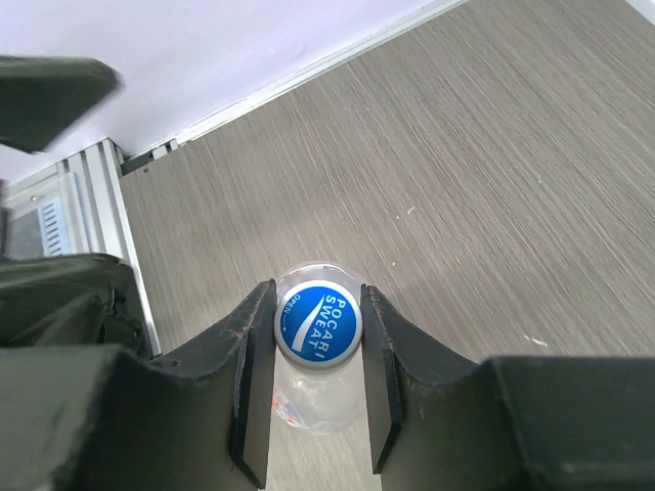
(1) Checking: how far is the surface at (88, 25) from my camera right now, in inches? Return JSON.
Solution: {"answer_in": 17.8}
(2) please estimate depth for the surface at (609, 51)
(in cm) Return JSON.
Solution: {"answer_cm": 47.6}
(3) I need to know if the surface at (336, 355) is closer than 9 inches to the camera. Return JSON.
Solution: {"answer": true}
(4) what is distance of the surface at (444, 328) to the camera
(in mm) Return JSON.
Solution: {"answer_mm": 410}
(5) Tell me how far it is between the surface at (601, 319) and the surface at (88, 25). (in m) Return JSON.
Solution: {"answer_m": 0.630}
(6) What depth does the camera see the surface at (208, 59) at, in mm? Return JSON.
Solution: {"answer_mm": 546}
